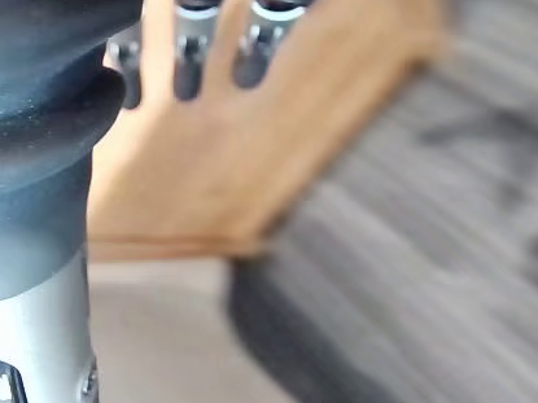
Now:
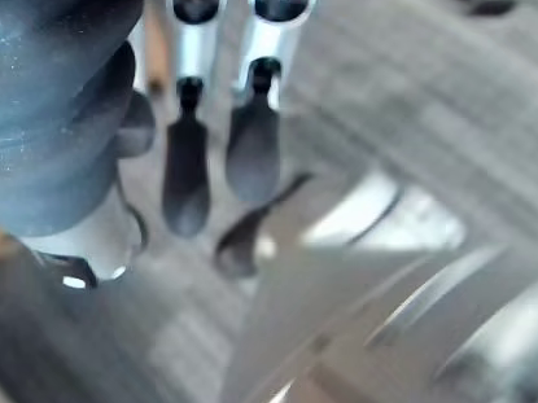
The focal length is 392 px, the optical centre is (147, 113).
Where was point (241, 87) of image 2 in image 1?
moved
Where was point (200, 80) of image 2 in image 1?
moved
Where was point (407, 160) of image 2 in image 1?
out of view
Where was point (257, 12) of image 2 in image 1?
on the gripper
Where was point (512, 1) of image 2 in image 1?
out of view
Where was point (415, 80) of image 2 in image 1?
out of view
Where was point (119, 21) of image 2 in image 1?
on the gripper
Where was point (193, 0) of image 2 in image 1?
on the gripper
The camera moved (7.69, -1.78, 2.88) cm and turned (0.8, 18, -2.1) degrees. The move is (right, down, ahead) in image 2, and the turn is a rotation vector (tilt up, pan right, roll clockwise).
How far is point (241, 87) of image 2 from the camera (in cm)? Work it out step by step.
Same point in image 1: it moved, so can't triangulate
Depth by eye ≈ 12.7 cm
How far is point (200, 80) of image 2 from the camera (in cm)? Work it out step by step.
Same point in image 1: it moved, so can't triangulate
Depth by eye ≈ 12.4 cm
